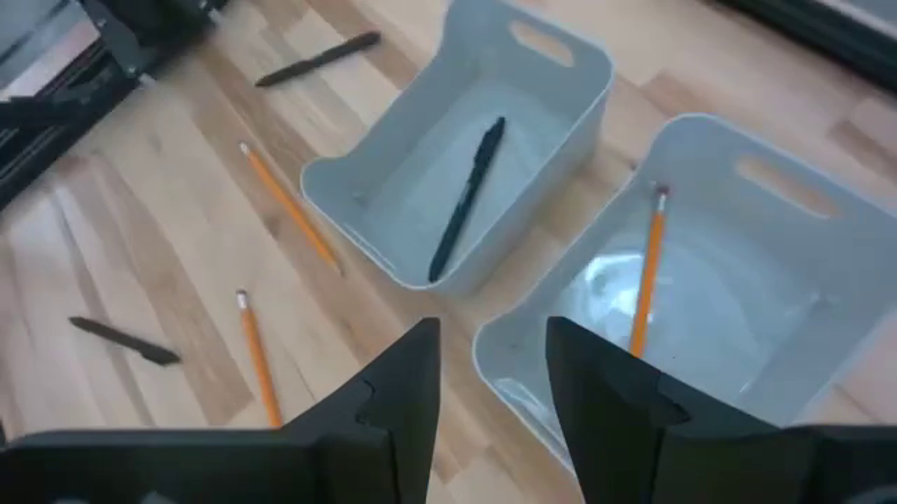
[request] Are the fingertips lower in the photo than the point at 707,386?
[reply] no
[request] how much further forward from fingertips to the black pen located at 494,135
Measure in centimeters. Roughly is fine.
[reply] approx. 28 centimeters
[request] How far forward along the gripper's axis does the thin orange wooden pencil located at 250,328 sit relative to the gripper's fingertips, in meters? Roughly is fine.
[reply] approx. 0.24 meters
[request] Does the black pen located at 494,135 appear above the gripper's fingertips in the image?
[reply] yes
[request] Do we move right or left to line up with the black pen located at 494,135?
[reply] right
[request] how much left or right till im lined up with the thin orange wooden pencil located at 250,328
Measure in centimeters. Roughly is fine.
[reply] left 18 centimeters
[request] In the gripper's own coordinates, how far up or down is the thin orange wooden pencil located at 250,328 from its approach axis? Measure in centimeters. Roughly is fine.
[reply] down 14 centimeters
